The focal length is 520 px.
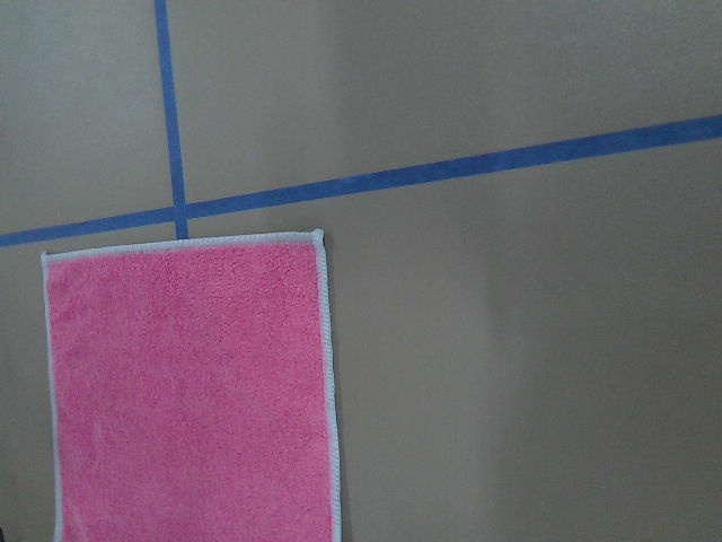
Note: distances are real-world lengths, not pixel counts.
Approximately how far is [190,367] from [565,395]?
22.9cm

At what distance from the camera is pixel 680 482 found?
236mm

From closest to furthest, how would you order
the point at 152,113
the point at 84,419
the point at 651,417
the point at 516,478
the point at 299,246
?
the point at 651,417, the point at 516,478, the point at 299,246, the point at 152,113, the point at 84,419

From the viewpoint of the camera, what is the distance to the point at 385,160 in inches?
11.30

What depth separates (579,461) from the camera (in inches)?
9.98

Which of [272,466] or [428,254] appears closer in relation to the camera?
[428,254]

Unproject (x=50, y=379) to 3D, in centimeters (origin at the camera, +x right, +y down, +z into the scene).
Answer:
(-23.9, 8.5, 39.9)

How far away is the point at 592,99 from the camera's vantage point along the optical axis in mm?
245

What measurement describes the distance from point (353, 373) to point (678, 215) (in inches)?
7.15

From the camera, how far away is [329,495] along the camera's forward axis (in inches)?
11.99

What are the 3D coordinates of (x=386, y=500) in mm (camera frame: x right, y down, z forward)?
(14, 131, 294)

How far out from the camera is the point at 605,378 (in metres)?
0.25

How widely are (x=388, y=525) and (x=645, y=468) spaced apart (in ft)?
0.45

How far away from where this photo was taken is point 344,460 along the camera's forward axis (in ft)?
0.99

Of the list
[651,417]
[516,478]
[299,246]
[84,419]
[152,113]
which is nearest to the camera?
[651,417]

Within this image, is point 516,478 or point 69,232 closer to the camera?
point 516,478

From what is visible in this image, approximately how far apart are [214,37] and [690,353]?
31.8 centimetres

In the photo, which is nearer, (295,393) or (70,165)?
(295,393)

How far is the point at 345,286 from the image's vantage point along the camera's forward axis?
0.30 metres

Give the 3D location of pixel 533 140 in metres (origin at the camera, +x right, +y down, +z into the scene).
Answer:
(0.085, -0.063, 0.256)

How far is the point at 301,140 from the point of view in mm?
307

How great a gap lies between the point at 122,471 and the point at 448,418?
243 mm

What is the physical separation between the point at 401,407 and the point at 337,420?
41 millimetres
